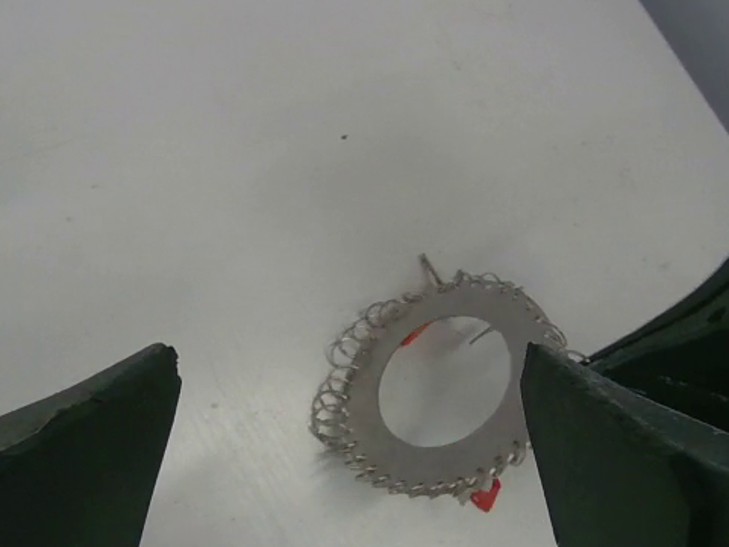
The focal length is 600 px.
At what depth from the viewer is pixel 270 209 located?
413 mm

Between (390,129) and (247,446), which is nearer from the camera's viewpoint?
(247,446)

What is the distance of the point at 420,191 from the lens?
0.467 metres

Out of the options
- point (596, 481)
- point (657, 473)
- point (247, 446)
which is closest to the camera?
point (657, 473)

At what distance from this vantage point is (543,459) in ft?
0.429

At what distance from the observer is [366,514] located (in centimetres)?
36.9

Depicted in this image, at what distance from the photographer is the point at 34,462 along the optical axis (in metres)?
0.080

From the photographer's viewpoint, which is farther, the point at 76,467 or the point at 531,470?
the point at 531,470

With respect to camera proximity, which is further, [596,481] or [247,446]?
[247,446]

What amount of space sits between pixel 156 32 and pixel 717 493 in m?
0.451

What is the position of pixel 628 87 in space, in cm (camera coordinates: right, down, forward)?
(26.8, -19.0, 61.0)

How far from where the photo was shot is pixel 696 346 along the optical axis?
0.263 meters

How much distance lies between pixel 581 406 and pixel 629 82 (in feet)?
1.959

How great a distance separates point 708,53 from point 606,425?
0.741 m

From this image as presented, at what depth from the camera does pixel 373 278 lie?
42.6 cm

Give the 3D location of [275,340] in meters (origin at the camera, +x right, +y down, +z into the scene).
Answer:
(-0.058, 0.043, 0.384)

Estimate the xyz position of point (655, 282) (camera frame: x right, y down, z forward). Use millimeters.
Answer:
(259, 8, 533)

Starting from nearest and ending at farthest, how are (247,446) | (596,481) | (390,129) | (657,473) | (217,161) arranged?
(657,473)
(596,481)
(247,446)
(217,161)
(390,129)

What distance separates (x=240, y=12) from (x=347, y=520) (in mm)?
377

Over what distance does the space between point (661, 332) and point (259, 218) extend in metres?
0.256

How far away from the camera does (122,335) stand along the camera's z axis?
0.349 meters

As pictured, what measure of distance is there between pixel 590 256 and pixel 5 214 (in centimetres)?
44.1

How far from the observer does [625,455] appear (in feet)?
0.302
